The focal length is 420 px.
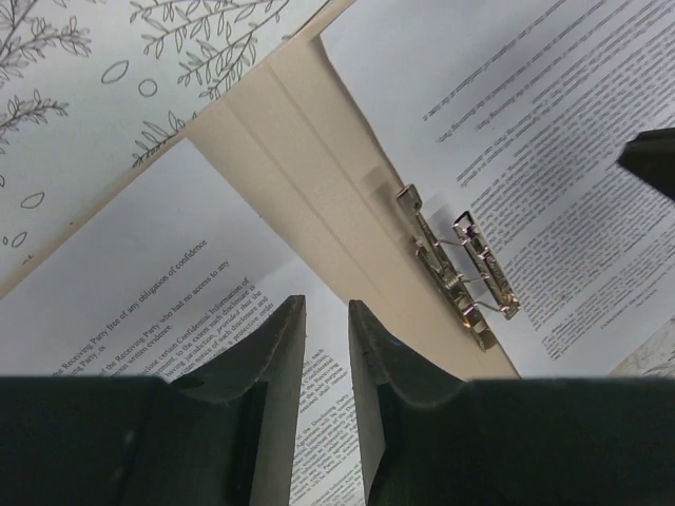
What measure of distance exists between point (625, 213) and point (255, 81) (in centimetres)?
23.0

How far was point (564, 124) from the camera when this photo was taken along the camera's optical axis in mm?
211

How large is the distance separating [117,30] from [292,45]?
6.1cm

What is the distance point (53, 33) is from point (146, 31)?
0.094ft

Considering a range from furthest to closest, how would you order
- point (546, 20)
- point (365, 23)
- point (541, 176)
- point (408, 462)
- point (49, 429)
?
point (541, 176) → point (546, 20) → point (365, 23) → point (408, 462) → point (49, 429)

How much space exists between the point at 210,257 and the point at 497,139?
0.147 meters

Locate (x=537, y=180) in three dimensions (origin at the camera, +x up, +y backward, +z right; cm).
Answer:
(4.0, -21.8, 11.0)

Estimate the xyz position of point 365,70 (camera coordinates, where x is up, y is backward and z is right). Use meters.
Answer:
(0.077, -0.170, 0.015)

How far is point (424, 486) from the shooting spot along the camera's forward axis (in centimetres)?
4.9

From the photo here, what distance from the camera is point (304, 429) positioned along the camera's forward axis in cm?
22.5

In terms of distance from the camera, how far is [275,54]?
0.158 m

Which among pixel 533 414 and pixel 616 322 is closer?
pixel 533 414

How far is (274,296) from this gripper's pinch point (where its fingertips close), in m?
0.049

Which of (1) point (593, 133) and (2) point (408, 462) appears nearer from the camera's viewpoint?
(2) point (408, 462)

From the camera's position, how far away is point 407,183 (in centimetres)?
19.3

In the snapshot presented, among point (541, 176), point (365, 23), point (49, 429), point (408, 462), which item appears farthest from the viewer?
point (541, 176)

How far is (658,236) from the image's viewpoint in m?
0.265

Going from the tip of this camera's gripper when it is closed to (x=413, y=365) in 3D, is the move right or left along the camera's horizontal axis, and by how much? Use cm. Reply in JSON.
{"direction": "right", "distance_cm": 1.9}

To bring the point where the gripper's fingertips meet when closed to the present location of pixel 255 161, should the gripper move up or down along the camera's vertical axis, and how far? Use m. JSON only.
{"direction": "up", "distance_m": 0.057}

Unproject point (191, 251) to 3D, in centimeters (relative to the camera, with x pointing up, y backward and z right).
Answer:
(0.2, -17.3, -5.8)

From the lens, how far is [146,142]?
155 millimetres

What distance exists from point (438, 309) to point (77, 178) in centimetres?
17.9

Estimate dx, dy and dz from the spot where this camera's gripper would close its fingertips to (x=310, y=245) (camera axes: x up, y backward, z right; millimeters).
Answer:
(23, -40, -7)

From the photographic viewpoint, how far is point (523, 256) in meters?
0.233

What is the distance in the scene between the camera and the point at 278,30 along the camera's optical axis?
15.5 cm
